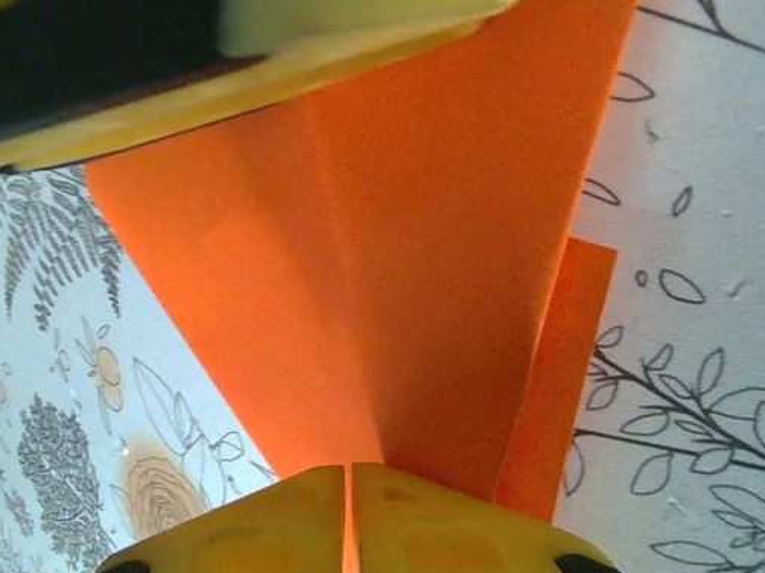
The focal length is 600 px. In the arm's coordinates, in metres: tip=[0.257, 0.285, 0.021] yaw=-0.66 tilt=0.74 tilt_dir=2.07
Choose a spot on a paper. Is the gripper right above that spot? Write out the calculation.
Paper: at (460, 253)
Where the gripper would land: (384, 469)
Error right in the image ≈ 0.016 m
Error up in the image ≈ 0.039 m
Image right, in the arm's axes = (cos(yaw), sin(yaw)) = (cos(-0.66), sin(-0.66)) = (0.790, -0.613)
Image up, in the arm's axes = (-sin(yaw), cos(yaw)) = (0.613, 0.790)
Move = error right * image right + error up * image up = 0.016 * (0.790, -0.613) + 0.039 * (0.613, 0.790) = (0.037, 0.021) m
Goal = tip + move = (0.257, 0.285) + (0.037, 0.021) = (0.294, 0.306) m
Distance to move = sqrt(0.037^2 + 0.021^2) = 0.043 m
Lined up (within 0.02 m)? 0.043 >= 0.02, so no
